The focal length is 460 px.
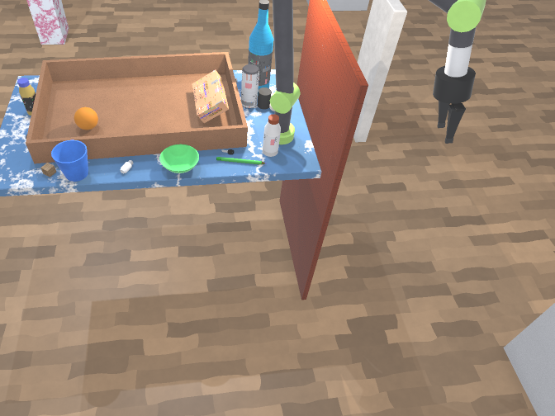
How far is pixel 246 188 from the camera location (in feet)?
7.411

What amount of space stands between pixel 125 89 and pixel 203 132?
1.305 feet

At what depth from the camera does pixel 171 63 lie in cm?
152.0

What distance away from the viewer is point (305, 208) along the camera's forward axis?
1720mm

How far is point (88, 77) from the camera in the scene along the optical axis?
4.893 feet

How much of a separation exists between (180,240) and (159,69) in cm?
78.6

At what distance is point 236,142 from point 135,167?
11.84 inches

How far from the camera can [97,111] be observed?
139.8cm

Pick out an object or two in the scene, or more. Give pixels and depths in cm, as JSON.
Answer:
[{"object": "box", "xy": [210, 96], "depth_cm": 139.5}, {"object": "can", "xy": [249, 86], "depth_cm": 141.0}, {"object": "bottle", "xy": [26, 94], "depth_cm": 130.3}]

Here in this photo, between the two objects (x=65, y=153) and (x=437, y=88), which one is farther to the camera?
(x=65, y=153)

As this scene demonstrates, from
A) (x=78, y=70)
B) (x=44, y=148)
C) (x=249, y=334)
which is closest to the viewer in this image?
(x=44, y=148)

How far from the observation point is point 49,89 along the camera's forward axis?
1.420 meters

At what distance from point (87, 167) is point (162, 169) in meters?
0.199

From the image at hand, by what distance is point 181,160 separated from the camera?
1.290 m

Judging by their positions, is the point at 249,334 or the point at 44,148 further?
the point at 249,334

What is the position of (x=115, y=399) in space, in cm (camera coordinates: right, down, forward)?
(-56.5, 66.5, 155.7)

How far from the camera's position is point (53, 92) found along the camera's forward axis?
143.9 centimetres

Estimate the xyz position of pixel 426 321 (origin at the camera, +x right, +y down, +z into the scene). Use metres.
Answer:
(0.602, 0.460, 1.879)
